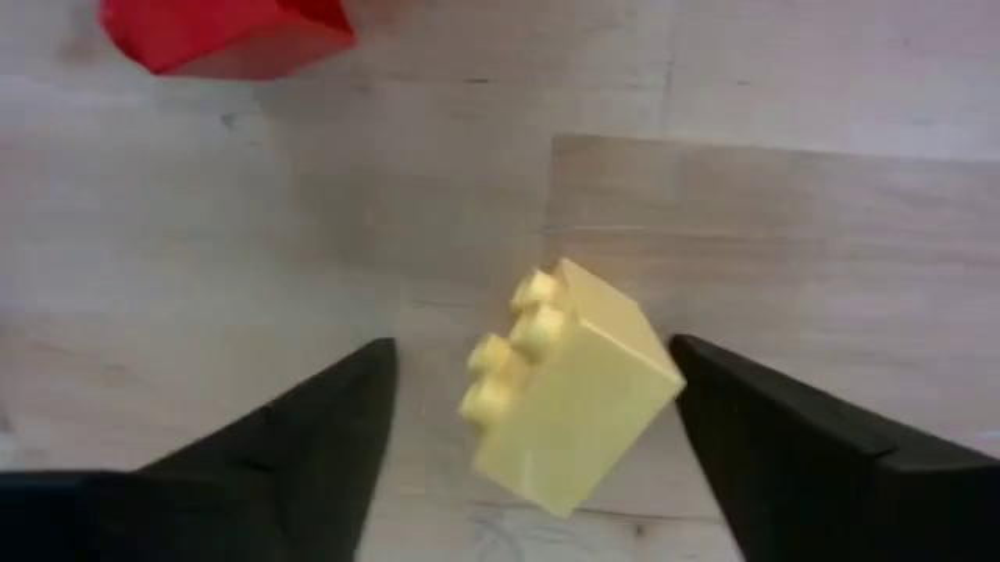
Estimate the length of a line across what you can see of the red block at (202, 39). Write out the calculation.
Actual size ≈ 3.4 cm
Edges: (111, 39), (353, 39)
Size in pixels = 353 − 111 = 242 px
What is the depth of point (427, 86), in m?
0.088
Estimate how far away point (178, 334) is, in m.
0.105
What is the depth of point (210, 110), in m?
0.090
